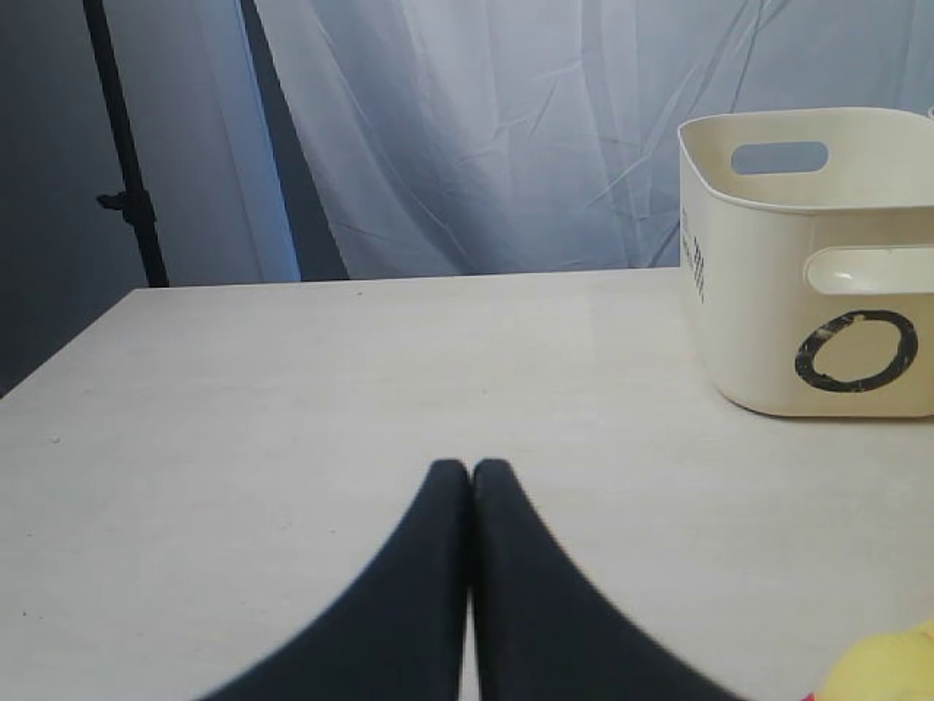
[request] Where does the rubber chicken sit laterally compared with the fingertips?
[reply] 13.7 cm to the right
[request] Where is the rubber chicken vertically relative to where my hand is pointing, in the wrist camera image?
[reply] 11.9 cm down
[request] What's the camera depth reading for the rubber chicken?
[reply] Roughly 23.7 cm
